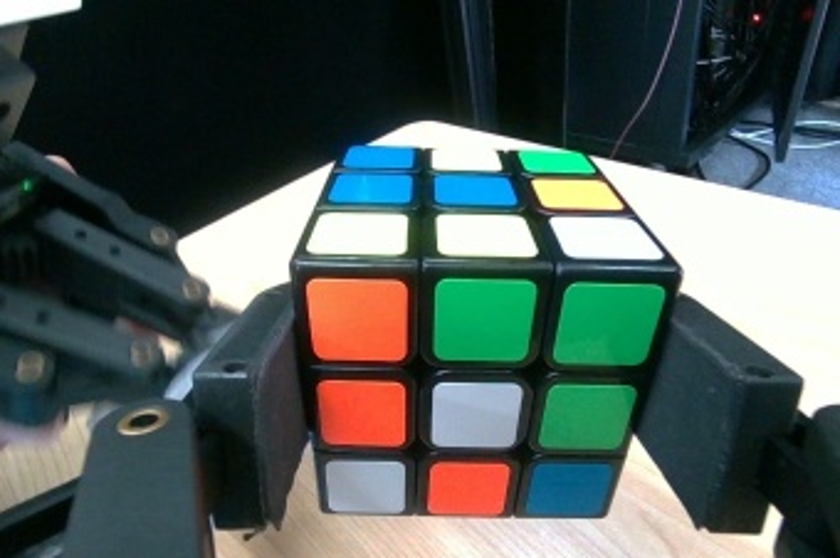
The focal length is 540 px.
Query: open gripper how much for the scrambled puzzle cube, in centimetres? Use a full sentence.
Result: The width of the scrambled puzzle cube is 5.5 centimeters.
